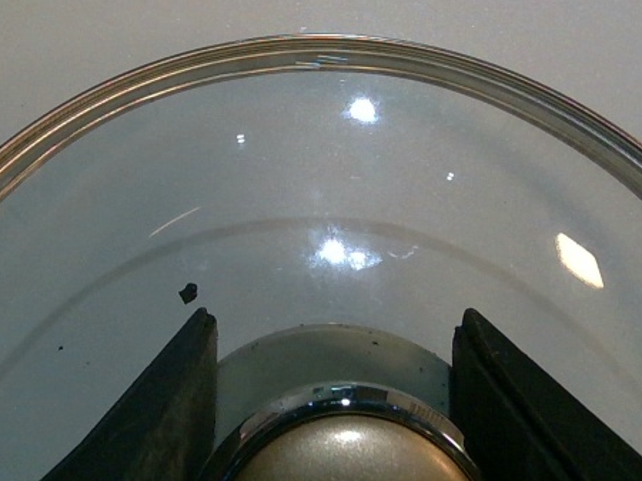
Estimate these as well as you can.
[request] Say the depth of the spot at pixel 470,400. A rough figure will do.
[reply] 9 cm
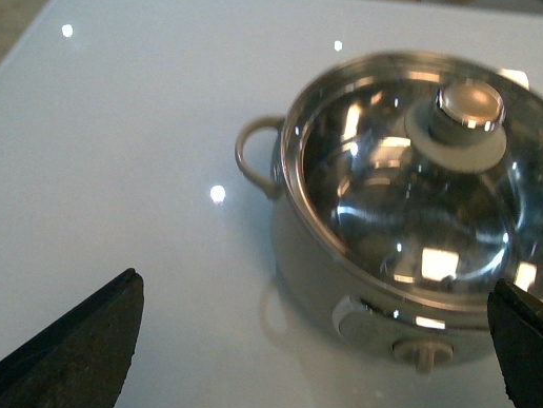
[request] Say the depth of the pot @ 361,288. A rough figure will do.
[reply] 25 cm
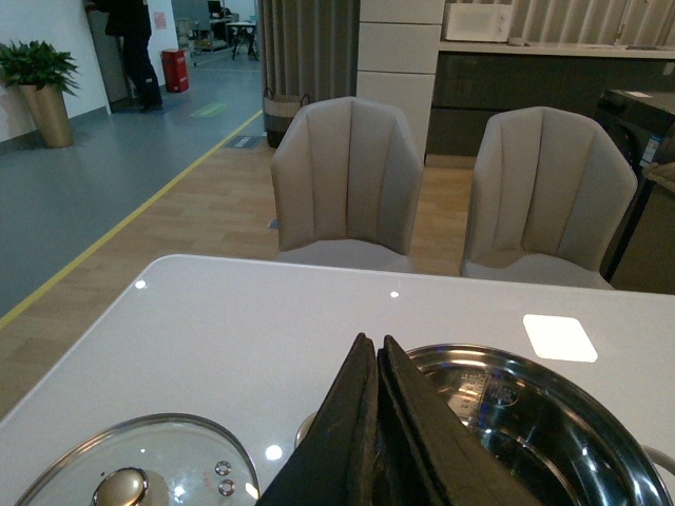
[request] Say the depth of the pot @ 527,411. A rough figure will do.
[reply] 37 cm
